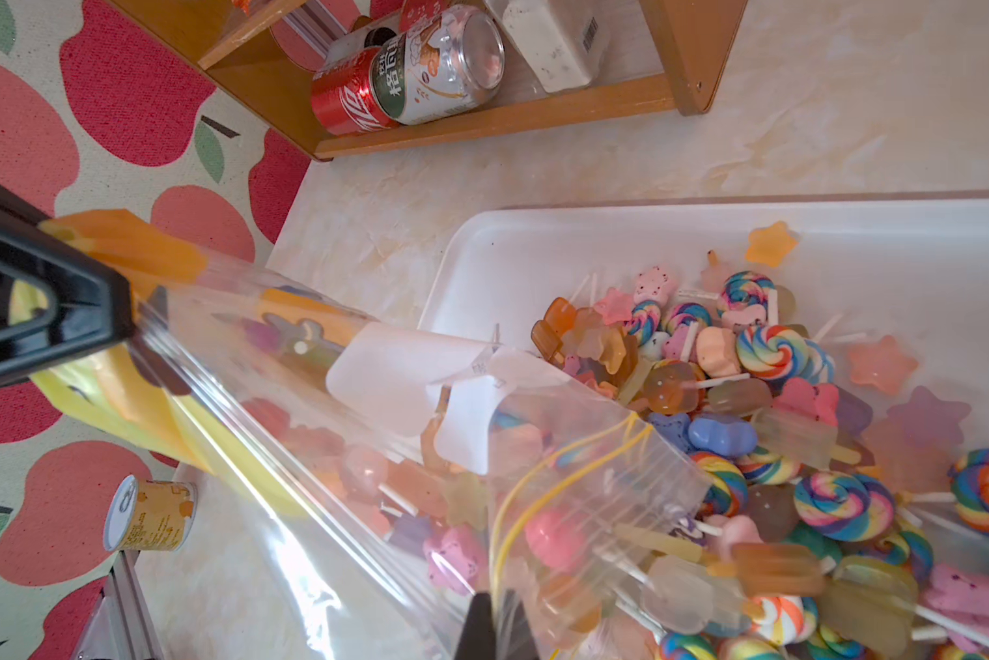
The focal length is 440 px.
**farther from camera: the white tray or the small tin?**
the small tin

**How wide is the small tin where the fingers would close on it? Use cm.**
9cm

